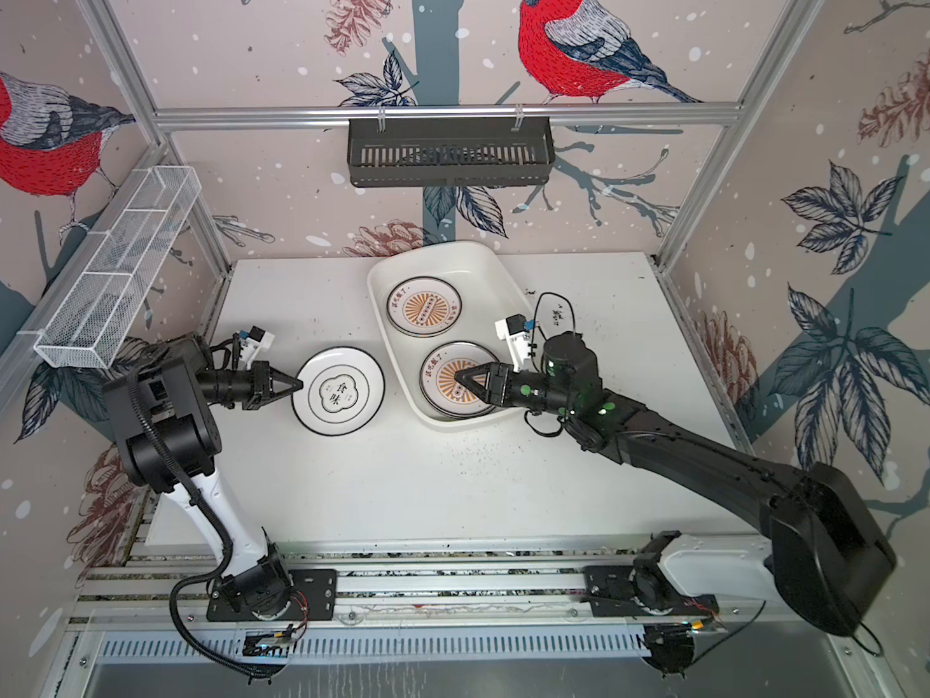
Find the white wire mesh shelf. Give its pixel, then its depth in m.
(84, 331), 0.709 m
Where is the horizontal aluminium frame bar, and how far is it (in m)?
(690, 115), 0.941 m
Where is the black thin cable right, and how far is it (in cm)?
(747, 626), 71.3 cm
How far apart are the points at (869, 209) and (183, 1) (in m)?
1.141
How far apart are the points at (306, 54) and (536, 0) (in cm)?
43.1
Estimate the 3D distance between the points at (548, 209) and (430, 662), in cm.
95.9
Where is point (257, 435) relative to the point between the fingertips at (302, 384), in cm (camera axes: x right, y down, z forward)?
-8.0, 9.3, -2.0
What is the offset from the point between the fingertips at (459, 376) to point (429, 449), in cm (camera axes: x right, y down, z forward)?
-4.8, 16.4, 12.4
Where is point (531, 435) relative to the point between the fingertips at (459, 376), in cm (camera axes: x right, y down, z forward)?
15.7, 14.3, 14.3
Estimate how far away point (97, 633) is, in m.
0.741
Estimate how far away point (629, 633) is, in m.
0.715
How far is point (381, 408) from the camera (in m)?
0.855
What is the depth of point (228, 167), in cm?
106.3
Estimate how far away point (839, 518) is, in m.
0.432
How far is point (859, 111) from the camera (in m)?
0.682
